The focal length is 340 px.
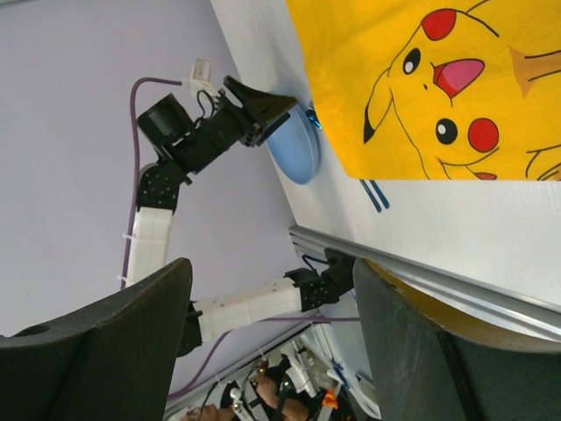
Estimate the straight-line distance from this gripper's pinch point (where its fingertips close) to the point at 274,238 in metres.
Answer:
0.850

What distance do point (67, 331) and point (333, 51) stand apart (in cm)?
49.5

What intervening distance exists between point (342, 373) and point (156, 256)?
0.783m

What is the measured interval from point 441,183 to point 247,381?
731mm

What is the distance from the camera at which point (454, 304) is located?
496mm

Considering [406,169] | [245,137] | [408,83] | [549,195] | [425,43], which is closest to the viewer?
[549,195]

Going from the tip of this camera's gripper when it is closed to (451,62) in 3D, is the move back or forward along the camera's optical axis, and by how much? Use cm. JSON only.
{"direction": "forward", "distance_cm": 18.0}

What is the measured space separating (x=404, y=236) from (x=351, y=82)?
0.805 feet

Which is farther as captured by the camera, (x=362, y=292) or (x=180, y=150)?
(x=180, y=150)

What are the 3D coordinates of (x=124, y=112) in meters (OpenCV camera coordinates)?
(-0.364, -0.236, 0.798)

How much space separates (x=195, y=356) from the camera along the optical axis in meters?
0.861

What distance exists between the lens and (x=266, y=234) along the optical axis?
3.233ft

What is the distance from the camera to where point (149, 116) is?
475mm

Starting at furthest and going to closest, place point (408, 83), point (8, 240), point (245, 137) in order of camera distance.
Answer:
point (8, 240) → point (245, 137) → point (408, 83)

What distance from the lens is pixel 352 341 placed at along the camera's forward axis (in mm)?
883

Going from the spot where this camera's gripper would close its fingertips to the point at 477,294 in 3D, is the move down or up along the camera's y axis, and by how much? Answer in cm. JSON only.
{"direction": "down", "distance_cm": 8.6}

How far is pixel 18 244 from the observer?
0.744 metres

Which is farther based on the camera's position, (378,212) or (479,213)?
(378,212)

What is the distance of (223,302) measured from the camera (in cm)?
60.8

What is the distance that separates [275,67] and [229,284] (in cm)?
58.3

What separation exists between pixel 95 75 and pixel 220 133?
17.76 inches

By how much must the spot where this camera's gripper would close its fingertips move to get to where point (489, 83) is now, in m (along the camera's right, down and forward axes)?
(0.195, -0.139, 0.161)

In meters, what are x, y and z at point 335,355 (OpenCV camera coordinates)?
(0.168, 0.435, 1.048)

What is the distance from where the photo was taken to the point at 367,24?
1.325 ft

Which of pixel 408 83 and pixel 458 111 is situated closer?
pixel 458 111

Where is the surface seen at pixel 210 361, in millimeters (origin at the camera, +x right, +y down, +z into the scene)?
(-178, 380, 876)

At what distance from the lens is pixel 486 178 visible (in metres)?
0.358
